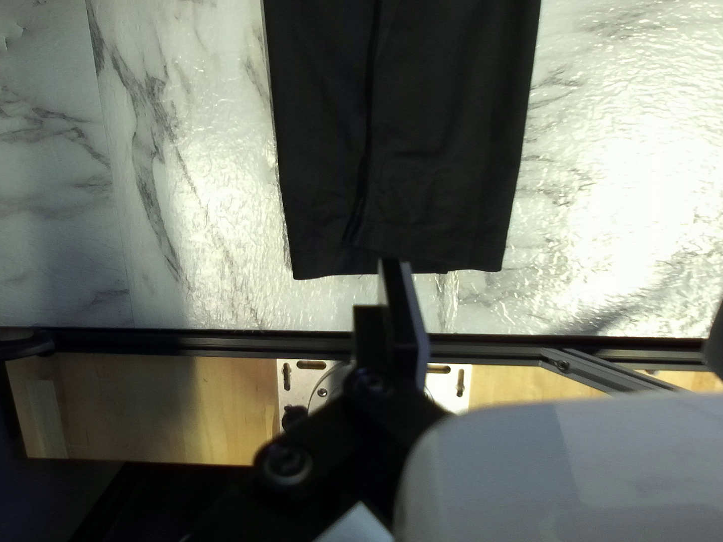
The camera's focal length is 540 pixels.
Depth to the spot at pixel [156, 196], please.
The spot at pixel [156, 196] sits about 0.483 meters away.
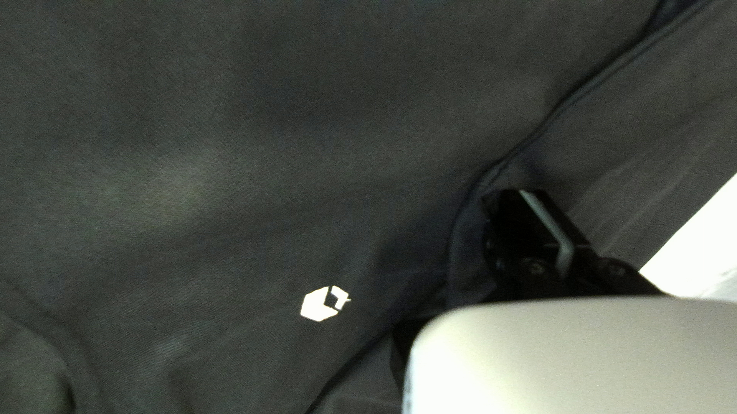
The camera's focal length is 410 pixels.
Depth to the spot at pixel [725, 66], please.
The spot at pixel [725, 66] sits about 0.143 meters away.
